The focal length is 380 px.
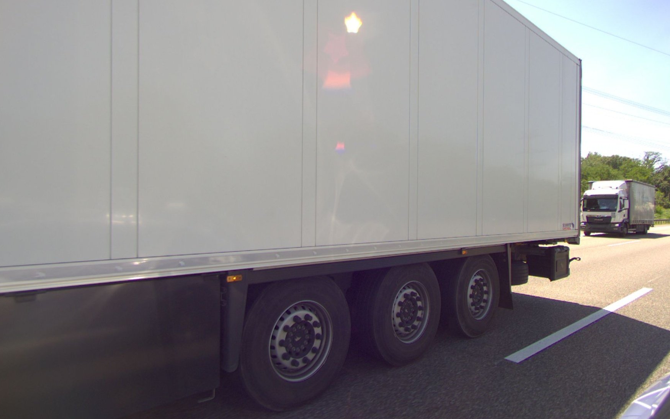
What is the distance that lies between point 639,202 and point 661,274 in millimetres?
20692

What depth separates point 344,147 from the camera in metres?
3.07

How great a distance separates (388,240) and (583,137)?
502 centimetres

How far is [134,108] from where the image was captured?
207 centimetres

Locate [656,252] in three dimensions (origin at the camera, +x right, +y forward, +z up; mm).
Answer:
(11968, 13902, -1544)

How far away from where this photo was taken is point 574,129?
20.1 ft

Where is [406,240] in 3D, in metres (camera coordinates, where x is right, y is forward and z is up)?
(0.64, 3.36, -0.27)

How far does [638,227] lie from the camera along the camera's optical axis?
2651cm

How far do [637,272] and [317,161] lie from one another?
394 inches

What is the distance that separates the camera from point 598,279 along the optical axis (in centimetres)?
839

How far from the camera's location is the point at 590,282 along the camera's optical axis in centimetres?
795

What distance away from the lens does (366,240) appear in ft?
10.3

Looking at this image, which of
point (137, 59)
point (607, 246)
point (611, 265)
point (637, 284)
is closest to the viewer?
point (137, 59)

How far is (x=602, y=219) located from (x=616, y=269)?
59.8 ft

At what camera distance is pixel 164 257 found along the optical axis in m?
2.10

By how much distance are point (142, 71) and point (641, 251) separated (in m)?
17.8

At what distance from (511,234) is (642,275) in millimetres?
6528

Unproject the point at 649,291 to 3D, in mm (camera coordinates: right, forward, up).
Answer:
(5936, 7048, -1484)

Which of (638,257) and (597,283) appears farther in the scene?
(638,257)

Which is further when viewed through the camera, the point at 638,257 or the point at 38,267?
the point at 638,257

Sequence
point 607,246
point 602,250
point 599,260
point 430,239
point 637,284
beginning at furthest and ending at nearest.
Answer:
point 607,246 > point 602,250 > point 599,260 > point 637,284 > point 430,239

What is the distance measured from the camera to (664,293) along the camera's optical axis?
6816 mm

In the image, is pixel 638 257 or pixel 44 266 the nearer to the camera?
pixel 44 266
